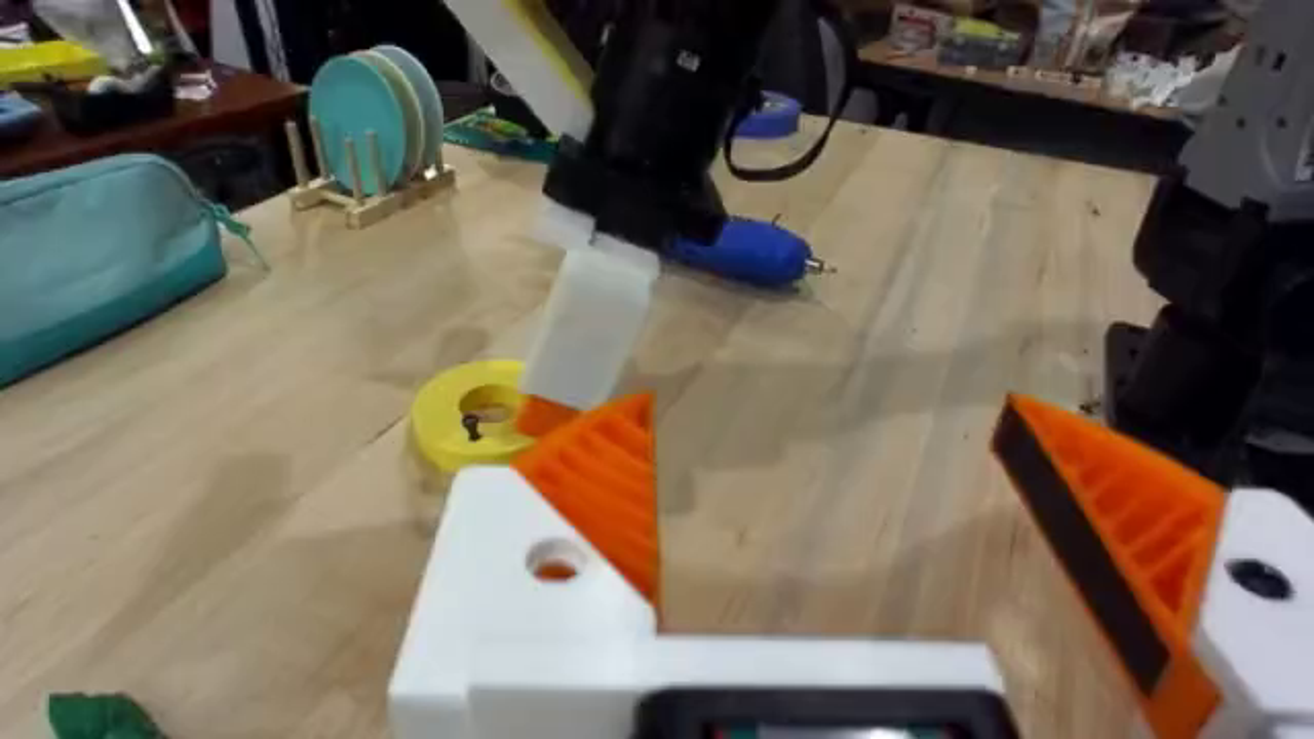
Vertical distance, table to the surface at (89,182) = 0.09 metres
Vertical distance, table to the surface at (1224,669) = 0.17 metres
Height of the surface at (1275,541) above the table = 0.17 metres
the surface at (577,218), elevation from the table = 0.17 metres
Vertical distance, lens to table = 0.28 metres
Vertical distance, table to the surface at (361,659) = 0.00 metres
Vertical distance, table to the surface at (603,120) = 0.20 metres
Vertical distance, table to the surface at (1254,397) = 0.07 metres
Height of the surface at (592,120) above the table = 0.20 metres
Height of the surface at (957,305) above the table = 0.00 metres
